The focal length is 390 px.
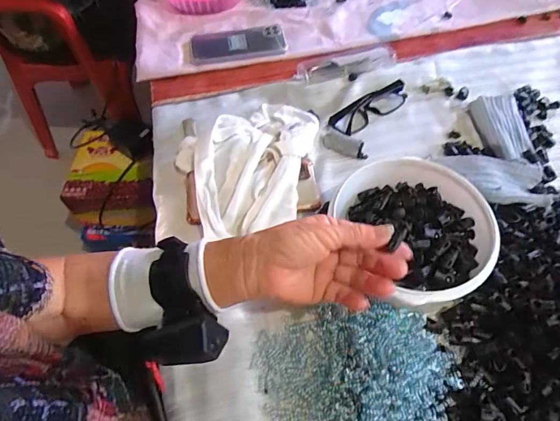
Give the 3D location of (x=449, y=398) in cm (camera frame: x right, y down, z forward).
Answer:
(15.4, 17.1, 35.4)

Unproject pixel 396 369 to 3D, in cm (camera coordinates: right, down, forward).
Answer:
(10.6, 14.4, 35.3)

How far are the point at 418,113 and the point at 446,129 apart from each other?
0.176ft

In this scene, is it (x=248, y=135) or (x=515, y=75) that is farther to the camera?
(x=515, y=75)

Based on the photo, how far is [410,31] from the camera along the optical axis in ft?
2.33

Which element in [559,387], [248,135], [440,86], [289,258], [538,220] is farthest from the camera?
[440,86]

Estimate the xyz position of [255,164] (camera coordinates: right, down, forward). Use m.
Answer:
(-0.032, -0.060, 0.500)

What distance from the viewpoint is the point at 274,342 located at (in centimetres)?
40.0

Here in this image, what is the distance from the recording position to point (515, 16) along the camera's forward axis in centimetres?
73.0

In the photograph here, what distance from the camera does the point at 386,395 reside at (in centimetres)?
34.5

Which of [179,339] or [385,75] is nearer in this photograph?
[179,339]

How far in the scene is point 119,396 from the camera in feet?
1.29

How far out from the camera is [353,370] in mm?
363

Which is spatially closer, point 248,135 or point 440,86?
point 248,135

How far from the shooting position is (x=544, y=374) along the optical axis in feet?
1.14

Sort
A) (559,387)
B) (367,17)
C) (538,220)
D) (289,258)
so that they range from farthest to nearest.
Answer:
(367,17), (538,220), (559,387), (289,258)

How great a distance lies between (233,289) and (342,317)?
5.27 inches

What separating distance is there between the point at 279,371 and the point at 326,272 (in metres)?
0.12

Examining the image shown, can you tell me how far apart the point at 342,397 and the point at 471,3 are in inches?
30.75

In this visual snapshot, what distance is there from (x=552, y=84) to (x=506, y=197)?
0.29m

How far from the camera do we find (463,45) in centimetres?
67.7

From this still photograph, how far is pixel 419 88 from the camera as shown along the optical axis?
24.17 inches

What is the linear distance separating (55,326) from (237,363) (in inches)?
6.48
